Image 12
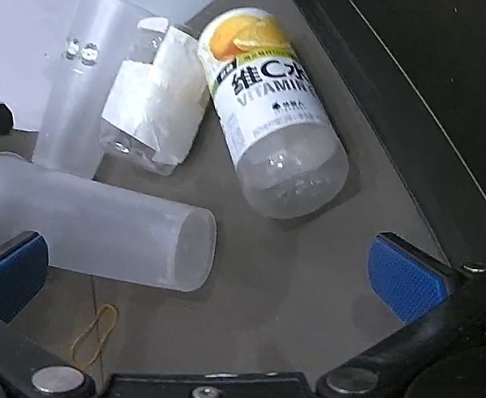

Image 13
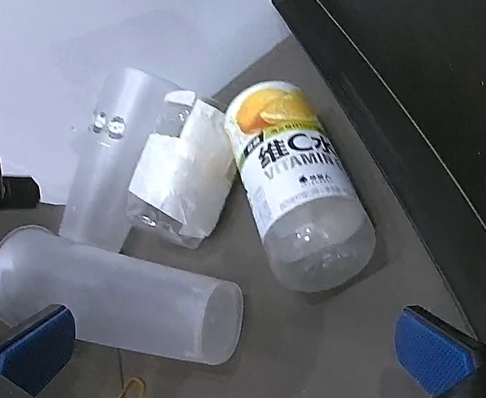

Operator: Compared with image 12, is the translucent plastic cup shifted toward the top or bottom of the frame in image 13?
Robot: Bottom.
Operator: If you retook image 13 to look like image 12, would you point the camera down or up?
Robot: Down.
